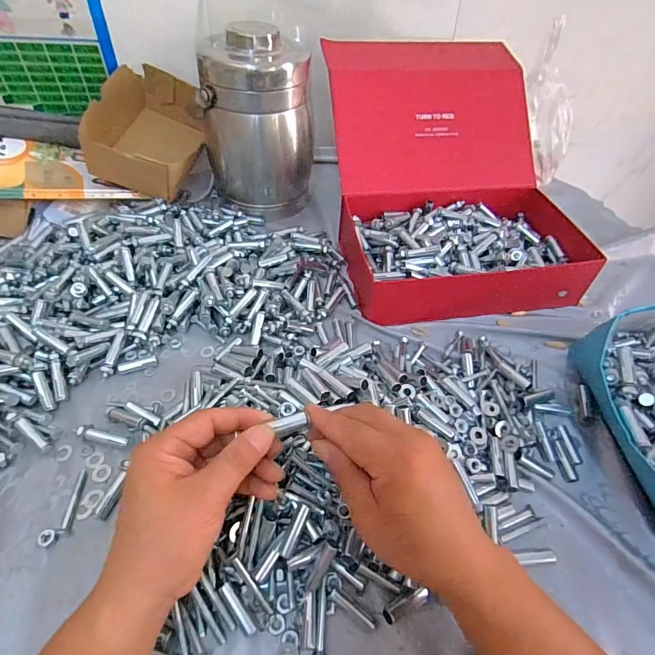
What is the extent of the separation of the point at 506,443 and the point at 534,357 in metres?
0.149

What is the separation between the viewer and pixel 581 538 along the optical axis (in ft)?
1.153

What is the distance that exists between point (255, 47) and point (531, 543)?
2.016 feet

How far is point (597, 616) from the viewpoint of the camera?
0.322m

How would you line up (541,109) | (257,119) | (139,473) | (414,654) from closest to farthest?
1. (139,473)
2. (414,654)
3. (257,119)
4. (541,109)

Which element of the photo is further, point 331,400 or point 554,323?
point 554,323

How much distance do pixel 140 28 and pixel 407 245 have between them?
1.780ft

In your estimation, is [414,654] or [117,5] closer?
[414,654]

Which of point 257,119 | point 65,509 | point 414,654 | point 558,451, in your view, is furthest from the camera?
point 257,119

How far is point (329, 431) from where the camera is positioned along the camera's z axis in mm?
279

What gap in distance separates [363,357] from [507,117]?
44.9 cm

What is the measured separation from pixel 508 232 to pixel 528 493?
35.1cm

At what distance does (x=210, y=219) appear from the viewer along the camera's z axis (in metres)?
0.602

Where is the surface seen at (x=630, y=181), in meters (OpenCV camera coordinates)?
(0.801, -0.387, 1.061)

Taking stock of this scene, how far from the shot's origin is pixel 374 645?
297 mm

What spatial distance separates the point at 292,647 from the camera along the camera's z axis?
11.50 inches

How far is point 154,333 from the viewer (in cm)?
45.9

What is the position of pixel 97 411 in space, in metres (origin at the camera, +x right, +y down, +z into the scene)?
(-0.235, 0.085, 0.410)

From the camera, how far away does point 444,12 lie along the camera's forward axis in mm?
641

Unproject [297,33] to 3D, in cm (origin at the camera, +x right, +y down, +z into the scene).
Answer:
(-5.5, -54.3, 74.2)

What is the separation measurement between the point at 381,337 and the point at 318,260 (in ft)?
0.502

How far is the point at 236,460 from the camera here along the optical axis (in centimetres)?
26.3

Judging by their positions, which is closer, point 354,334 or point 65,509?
point 65,509
